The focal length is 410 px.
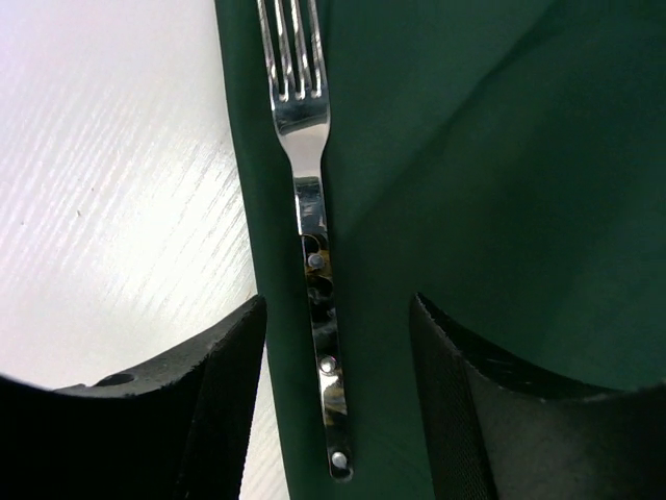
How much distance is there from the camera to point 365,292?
0.593 ft

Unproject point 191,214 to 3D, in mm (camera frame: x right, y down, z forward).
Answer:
(-65, -17, 181)

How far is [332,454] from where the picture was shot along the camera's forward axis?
18.7cm

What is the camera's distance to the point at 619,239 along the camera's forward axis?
0.585 ft

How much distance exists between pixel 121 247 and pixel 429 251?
137 millimetres

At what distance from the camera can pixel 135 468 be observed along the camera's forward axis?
0.061 metres

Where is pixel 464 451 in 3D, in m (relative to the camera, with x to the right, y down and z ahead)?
(0.026, 0.041, 0.083)

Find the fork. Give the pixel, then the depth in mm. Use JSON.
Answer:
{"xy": [312, 198], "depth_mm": 176}

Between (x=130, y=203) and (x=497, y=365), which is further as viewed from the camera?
(x=130, y=203)

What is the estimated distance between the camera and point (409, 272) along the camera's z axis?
18.0 cm

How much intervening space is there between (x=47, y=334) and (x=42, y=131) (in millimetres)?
92

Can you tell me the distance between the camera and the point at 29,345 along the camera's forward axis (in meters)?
0.187

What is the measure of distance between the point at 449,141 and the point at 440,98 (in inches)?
0.72

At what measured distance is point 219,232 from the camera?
0.595 ft

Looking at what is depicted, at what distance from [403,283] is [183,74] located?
132 mm

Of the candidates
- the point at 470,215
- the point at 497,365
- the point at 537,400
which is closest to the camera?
the point at 537,400

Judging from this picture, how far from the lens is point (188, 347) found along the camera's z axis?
0.318 ft

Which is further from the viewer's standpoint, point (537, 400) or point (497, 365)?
point (497, 365)
